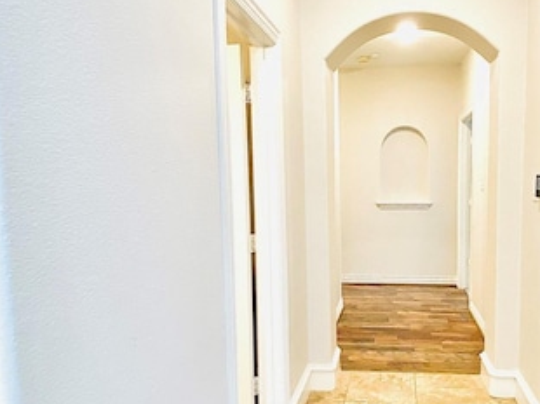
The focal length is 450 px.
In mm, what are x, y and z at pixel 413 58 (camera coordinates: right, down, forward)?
(1669, -1643, 4968)

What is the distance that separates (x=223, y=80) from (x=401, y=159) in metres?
4.51

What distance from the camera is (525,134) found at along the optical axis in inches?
91.7

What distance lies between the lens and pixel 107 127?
0.96 m

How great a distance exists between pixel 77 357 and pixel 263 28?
1560 millimetres

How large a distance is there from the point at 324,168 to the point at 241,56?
2.76 feet

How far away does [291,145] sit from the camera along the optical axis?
2.45 metres

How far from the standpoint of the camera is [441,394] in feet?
8.50

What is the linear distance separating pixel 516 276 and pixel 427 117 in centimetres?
332

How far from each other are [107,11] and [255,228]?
1354 millimetres

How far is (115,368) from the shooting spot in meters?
0.97

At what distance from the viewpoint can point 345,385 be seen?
2.83 m

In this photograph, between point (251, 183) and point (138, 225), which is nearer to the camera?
point (138, 225)

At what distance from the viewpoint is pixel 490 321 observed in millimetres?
2608

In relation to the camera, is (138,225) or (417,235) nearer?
(138,225)

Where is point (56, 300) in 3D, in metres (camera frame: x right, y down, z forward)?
(-0.33, 0.16, 0.82)

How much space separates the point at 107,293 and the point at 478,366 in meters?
2.86

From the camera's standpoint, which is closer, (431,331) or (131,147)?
(131,147)

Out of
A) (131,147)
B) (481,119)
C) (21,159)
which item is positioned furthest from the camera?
(481,119)

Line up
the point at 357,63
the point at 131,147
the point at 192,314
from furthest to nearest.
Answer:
the point at 357,63 → the point at 192,314 → the point at 131,147

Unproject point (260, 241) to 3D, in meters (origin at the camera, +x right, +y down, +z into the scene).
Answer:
(-0.02, 0.19, 2.18)

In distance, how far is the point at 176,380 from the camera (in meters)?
1.20

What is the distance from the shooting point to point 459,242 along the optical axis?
17.1ft
